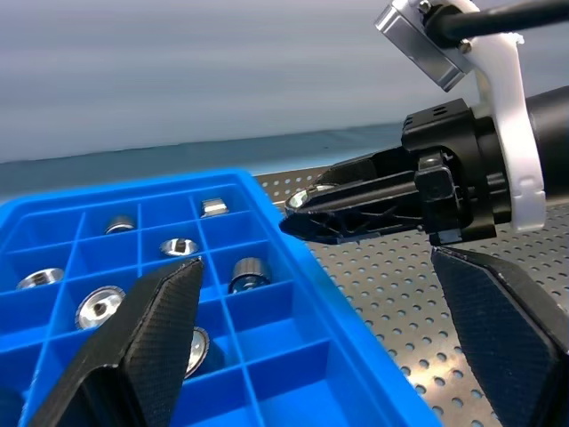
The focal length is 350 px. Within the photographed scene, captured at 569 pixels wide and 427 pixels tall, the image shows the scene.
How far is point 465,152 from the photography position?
136 millimetres

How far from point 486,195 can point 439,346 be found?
6.15 inches

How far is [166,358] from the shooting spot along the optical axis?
74 millimetres

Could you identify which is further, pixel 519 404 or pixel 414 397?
pixel 414 397

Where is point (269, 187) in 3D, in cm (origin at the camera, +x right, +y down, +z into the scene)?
(-2.0, -3.8, 45.9)

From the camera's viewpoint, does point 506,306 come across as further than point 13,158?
No

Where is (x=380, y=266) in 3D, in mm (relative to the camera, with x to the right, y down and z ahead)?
(91, 48, 333)

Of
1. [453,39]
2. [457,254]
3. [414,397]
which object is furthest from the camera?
[414,397]

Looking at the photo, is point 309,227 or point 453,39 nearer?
point 453,39

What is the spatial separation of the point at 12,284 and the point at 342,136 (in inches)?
21.98

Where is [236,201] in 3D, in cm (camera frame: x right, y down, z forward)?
(-5.2, -1.5, 37.1)

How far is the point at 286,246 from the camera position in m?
0.260

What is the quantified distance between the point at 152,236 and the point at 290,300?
0.131m

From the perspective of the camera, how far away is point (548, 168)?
0.423 ft

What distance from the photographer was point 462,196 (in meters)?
0.142

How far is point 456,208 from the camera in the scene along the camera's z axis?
140 mm

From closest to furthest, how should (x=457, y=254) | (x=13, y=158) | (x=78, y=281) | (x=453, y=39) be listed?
(x=457, y=254) → (x=453, y=39) → (x=78, y=281) → (x=13, y=158)

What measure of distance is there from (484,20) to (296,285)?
0.611ft

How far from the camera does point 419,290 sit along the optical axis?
306 millimetres

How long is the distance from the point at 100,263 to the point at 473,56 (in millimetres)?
295

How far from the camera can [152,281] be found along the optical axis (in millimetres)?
80

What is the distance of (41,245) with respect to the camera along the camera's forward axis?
305 millimetres

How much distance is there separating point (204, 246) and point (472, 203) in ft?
0.681
